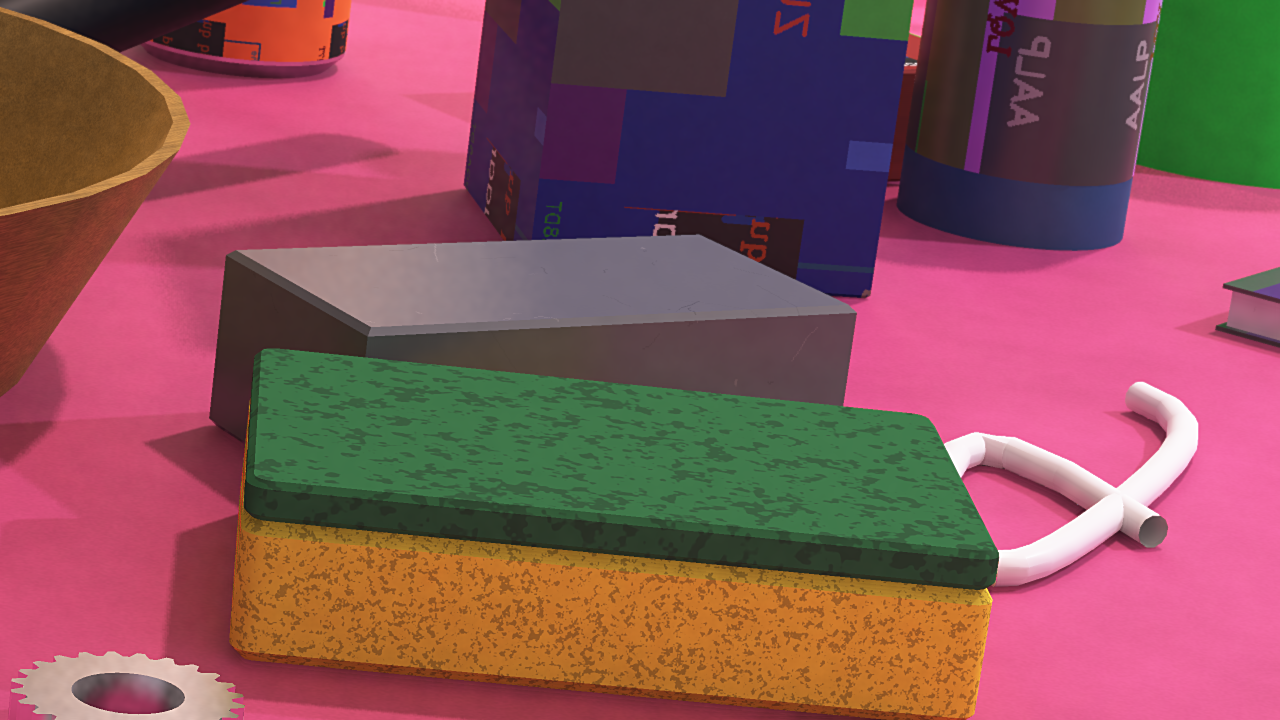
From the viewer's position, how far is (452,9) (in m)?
1.069

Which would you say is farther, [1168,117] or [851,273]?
[1168,117]

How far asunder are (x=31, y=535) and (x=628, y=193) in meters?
0.222

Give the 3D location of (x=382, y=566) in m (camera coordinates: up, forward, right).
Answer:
(-0.029, 0.561, -0.037)

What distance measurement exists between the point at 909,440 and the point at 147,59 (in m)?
0.383

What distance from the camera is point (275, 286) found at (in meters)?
0.651

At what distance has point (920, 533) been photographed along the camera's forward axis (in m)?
0.572

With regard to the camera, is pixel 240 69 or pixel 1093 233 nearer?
pixel 1093 233

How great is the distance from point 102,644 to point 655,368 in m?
0.131

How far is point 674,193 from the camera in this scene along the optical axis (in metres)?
0.800

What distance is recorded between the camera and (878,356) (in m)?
0.773

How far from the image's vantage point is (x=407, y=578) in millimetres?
561

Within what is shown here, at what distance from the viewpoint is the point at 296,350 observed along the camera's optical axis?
62.3 cm

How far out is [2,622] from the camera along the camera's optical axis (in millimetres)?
567

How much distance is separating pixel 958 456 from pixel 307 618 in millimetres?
168

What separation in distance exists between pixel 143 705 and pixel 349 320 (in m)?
0.113

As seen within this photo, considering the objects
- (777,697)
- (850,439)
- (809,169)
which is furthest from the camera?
(809,169)

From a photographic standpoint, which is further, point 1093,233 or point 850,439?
point 1093,233

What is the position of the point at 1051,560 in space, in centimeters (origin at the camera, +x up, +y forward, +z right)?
(-3.3, 64.6, 6.7)

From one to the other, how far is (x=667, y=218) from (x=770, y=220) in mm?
22

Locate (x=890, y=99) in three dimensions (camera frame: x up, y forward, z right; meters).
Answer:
(0.053, 0.805, 0.051)

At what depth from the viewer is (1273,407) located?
2.541ft

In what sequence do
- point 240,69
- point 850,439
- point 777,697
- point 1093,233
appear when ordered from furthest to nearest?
point 240,69
point 1093,233
point 850,439
point 777,697
